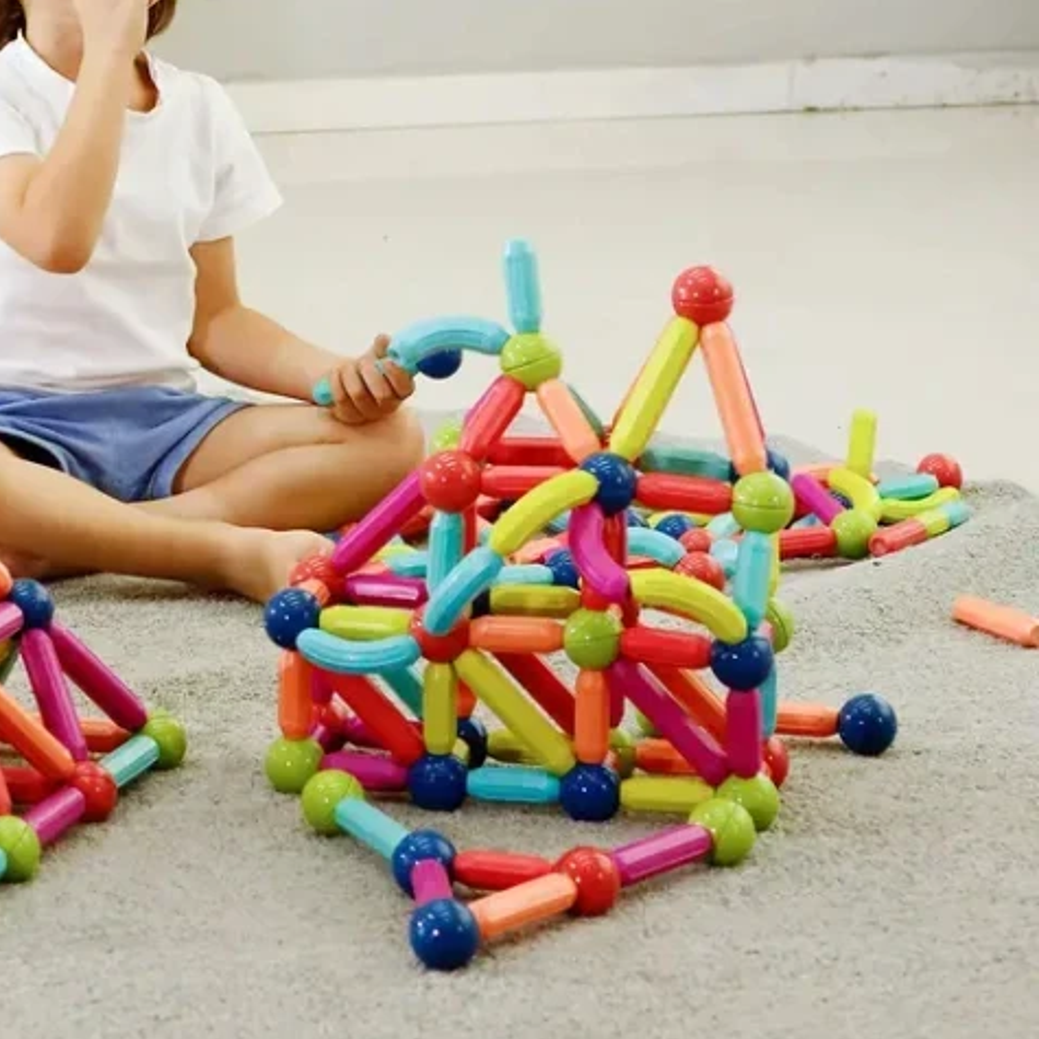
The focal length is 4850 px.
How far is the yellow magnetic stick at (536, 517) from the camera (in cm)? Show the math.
Endpoints: (488, 545), (591, 473)
Physical span ≈ 5.6 cm
Span in pixels = √((591 − 488)² + (545 − 473)²) = 126 px
Distance = focal length × physical span ÷ span in pixels = 4850 × 5.6 ÷ 126 = 215.6 cm
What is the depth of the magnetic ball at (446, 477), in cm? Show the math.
Endpoints: (418, 480), (482, 480)
Physical span ≈ 2.9 cm
Span in pixels = 482 − 418 = 64 px
Distance = focal length × physical span ÷ span in pixels = 4850 × 2.9 ÷ 64 = 219.8 cm
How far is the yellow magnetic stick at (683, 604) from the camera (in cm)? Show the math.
Endpoints: (628, 573), (747, 627)
Physical span ≈ 5.8 cm
Span in pixels = √((747 − 628)² + (627 − 573)²) = 131 px
Distance = focal length × physical span ÷ span in pixels = 4850 × 5.8 ÷ 131 = 214.7 cm
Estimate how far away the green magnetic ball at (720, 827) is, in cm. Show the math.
Endpoints: (709, 798), (742, 862)
Physical span ≈ 3.2 cm
Span in pixels = √((742 − 709)² + (862 − 798)²) = 72 px
Distance = focal length × physical span ÷ span in pixels = 4850 × 3.2 ÷ 72 = 215.6 cm
